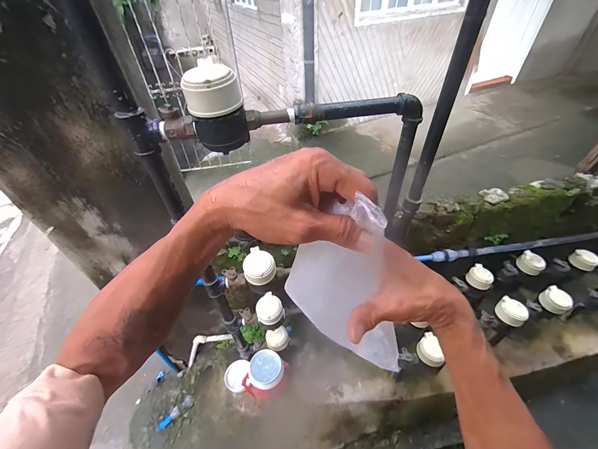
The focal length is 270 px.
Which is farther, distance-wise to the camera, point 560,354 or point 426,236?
point 560,354

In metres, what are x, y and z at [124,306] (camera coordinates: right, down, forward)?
(-0.149, 0.070, 0.230)

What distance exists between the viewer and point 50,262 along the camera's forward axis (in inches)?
78.32

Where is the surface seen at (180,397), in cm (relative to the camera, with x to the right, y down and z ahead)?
(-53.4, 78.2, 121.7)

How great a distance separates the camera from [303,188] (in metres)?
0.19

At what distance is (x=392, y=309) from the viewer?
24.0cm

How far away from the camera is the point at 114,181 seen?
0.62m

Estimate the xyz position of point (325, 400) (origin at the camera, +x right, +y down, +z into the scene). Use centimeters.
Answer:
(10.7, 70.4, 108.0)

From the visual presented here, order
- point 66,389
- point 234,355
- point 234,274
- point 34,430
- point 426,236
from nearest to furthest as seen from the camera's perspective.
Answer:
point 34,430 → point 66,389 → point 234,274 → point 426,236 → point 234,355

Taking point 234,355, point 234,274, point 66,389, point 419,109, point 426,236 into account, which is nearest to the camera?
point 66,389

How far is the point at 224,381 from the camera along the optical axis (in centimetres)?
107.8

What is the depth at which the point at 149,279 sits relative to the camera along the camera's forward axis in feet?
0.74

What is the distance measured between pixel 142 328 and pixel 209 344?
111.7cm

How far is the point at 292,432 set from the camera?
1090 mm

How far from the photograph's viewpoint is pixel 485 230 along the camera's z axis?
105.7 centimetres

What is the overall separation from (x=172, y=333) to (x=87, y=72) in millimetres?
1044

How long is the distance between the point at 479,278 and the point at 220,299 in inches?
39.70

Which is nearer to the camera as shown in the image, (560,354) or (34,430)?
(34,430)

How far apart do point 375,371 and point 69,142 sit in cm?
119.1

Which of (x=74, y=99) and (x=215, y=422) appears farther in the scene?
(x=215, y=422)

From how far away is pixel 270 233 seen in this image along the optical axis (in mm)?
196

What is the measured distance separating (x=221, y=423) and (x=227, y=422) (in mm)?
32

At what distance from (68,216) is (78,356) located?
564mm
